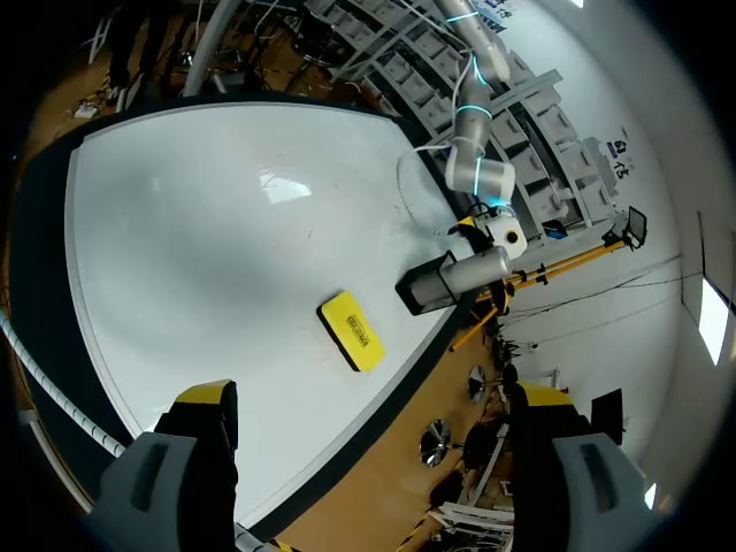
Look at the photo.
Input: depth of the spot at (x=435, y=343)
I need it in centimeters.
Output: 46.8 cm.
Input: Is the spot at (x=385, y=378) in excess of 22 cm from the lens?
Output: Yes.
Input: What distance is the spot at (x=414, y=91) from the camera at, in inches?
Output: 65.3 in.
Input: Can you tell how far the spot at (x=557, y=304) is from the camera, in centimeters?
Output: 203.9 cm.
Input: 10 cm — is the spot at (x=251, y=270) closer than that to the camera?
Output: No.
